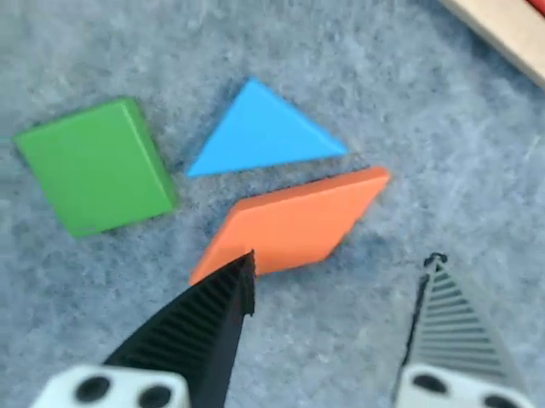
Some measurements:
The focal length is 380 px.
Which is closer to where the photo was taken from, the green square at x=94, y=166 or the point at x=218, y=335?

The point at x=218, y=335.

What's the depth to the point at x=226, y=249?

About 12.9 cm.

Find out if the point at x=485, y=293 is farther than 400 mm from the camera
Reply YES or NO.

NO.

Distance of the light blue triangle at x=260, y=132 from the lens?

About 11.0 cm.

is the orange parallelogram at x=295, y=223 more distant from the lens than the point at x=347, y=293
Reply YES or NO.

NO.

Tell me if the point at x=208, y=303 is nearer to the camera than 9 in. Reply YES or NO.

YES.

